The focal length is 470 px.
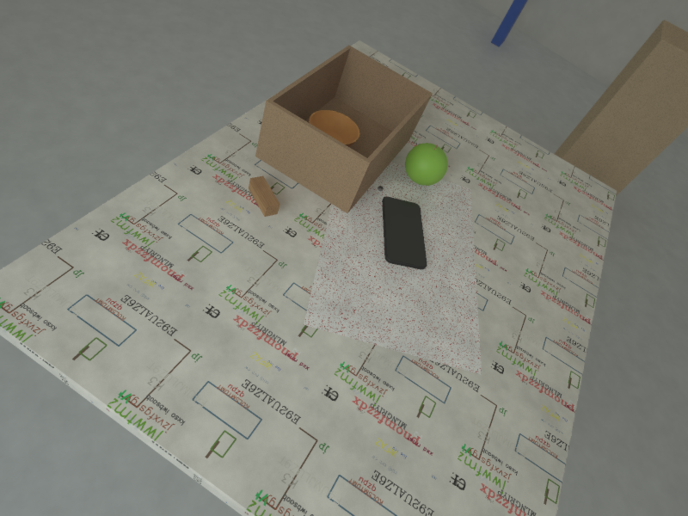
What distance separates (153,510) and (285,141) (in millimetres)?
837

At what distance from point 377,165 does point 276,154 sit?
0.179 metres

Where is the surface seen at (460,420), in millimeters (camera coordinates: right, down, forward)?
(162, 226, 652)

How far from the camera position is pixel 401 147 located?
0.978m

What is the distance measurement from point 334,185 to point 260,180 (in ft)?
0.412

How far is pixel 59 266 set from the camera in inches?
24.31

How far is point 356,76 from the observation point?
98.8 cm

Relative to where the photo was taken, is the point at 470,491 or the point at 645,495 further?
the point at 645,495

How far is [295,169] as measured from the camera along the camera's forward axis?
2.719ft

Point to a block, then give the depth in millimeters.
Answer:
[264, 196], 767 millimeters

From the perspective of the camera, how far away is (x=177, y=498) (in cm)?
104.2

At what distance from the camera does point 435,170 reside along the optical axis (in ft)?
2.928

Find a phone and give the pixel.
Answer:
(403, 233)

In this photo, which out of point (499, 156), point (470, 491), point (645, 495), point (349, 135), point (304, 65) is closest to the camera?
point (470, 491)

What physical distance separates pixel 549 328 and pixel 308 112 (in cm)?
61.3

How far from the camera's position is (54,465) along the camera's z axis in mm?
1012

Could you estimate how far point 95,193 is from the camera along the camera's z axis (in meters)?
1.474

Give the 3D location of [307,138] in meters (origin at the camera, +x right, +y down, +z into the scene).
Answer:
(-0.060, -0.197, 0.774)

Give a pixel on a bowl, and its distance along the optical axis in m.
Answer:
(335, 125), 0.957 m

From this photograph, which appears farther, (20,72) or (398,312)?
(20,72)
